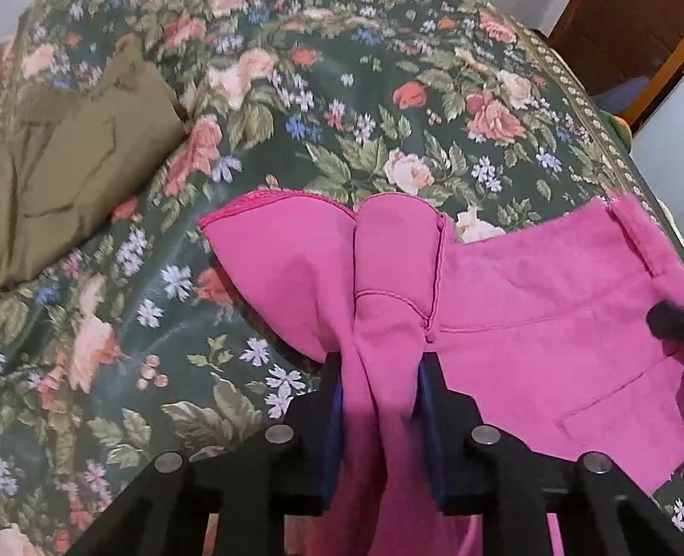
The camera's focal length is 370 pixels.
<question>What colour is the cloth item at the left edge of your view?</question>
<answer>Olive brown</answer>
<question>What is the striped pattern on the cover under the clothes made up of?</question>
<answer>The cover isn't striped; it has a pattern of flowers and leaves.</answer>
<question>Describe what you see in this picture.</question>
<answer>My dark grippers are at a bright pink garment spread on a floral-patterned cover, with an olive-coloured cloth item lying off to the left.</answer>
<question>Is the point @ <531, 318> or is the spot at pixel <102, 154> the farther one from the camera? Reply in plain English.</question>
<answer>The more distant is the spot at pixel <102, 154>.</answer>
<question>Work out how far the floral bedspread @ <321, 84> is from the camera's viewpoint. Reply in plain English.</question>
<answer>Somewhere near 23 cm.</answer>
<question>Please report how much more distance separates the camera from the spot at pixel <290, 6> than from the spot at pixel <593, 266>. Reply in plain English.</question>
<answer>About 19 cm.</answer>
